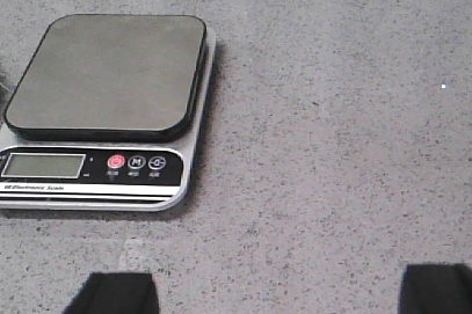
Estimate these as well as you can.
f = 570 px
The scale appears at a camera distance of 407 mm.
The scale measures 143 mm across.
